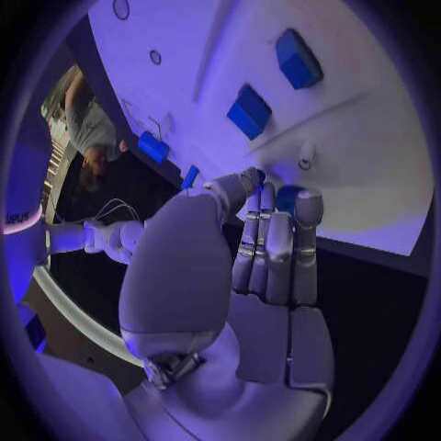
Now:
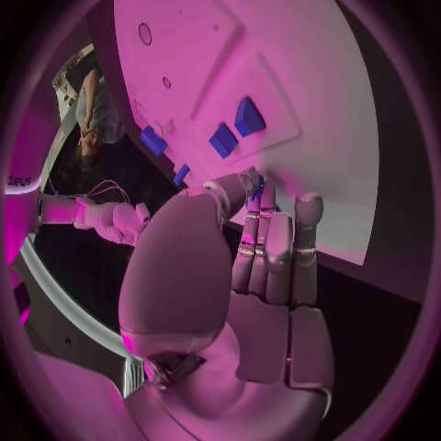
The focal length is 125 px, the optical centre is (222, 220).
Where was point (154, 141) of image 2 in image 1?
[155, 147]
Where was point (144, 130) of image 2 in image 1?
[142, 137]
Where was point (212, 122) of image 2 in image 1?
[228, 91]
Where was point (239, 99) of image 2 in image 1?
[274, 37]
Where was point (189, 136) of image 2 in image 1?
[194, 126]
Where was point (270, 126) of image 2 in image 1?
[329, 76]
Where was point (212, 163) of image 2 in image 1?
[228, 155]
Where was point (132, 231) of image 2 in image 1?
hidden
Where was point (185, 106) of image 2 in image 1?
[184, 81]
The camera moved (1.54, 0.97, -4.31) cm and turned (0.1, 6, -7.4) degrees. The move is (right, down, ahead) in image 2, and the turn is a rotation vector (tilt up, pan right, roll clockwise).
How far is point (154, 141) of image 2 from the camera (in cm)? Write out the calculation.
Match in image 1: (155, 147)
Lens distortion: too large to triangulate
Depth by eye: about 22.7 cm
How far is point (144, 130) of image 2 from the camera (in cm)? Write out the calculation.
Match in image 1: (142, 137)
Lens distortion: too large to triangulate
Depth by eye: about 21.6 cm
